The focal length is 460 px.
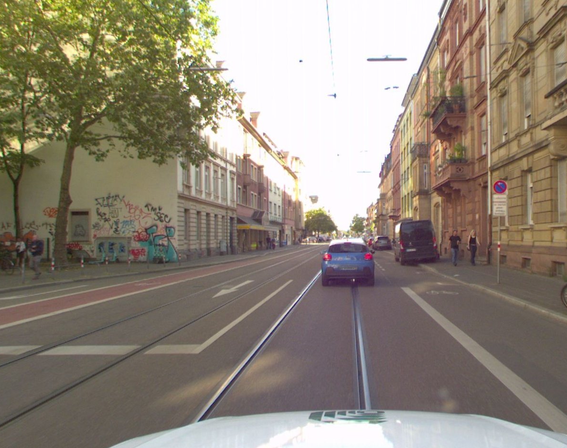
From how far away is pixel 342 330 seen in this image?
24.5ft

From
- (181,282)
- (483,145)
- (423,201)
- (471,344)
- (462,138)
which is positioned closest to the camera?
(471,344)

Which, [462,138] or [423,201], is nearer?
[462,138]

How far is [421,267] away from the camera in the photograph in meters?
23.3

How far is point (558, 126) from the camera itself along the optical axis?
479 inches

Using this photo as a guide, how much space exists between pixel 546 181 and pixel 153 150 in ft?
67.1

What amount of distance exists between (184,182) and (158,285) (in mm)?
16154

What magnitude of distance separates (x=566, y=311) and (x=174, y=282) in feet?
43.6

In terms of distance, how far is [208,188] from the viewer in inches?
1499

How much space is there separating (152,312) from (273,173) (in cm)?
5978

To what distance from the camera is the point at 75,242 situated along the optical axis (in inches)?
1254

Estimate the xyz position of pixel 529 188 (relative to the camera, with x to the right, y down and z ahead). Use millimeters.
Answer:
(9759, -1378, 17207)

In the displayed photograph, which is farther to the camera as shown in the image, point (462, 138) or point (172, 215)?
point (172, 215)

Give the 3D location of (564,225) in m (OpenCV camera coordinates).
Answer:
(8.86, 0.04, 13.54)

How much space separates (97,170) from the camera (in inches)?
1244

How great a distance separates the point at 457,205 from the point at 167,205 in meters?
18.3

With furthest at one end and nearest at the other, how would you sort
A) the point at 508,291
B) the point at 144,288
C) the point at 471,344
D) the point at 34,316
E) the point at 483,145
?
1. the point at 483,145
2. the point at 144,288
3. the point at 508,291
4. the point at 34,316
5. the point at 471,344

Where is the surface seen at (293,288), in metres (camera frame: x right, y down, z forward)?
(0.38, 1.93, 14.02)

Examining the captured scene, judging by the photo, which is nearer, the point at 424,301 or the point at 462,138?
the point at 424,301

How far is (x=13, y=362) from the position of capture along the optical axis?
6377 mm

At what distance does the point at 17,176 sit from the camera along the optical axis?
102 feet

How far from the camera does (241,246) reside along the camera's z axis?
49.5 meters

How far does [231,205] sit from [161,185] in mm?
13600
